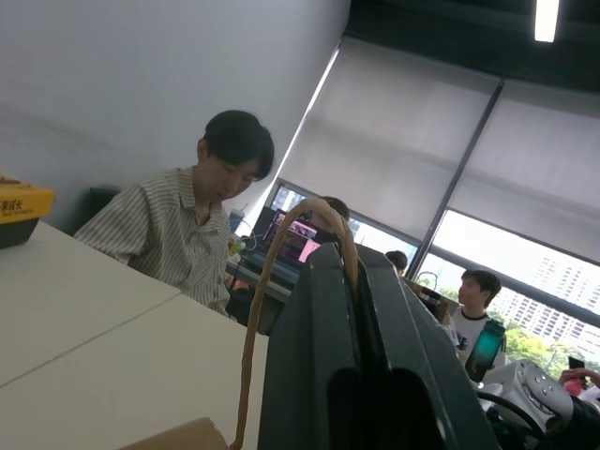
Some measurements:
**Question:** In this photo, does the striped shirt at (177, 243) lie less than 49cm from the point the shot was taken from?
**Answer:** Nope

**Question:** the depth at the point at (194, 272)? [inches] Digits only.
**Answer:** 41.1

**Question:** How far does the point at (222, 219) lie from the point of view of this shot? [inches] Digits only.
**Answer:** 45.2

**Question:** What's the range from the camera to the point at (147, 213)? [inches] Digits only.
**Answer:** 36.2

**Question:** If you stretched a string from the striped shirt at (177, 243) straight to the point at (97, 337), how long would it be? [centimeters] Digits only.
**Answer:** 51.9

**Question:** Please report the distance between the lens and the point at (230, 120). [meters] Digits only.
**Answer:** 0.959

